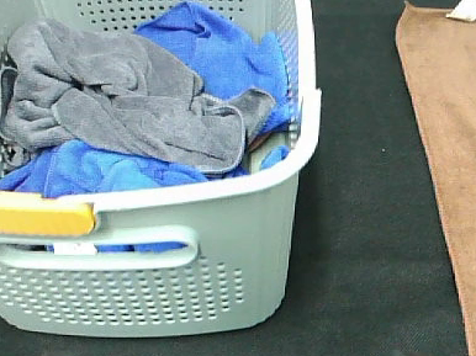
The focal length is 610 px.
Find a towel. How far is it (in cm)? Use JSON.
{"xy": [110, 90], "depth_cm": 52.2}
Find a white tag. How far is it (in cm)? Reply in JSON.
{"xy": [471, 5], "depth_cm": 65.6}
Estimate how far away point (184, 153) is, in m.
0.492
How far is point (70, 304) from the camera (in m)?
0.424
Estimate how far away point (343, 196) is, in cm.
53.8
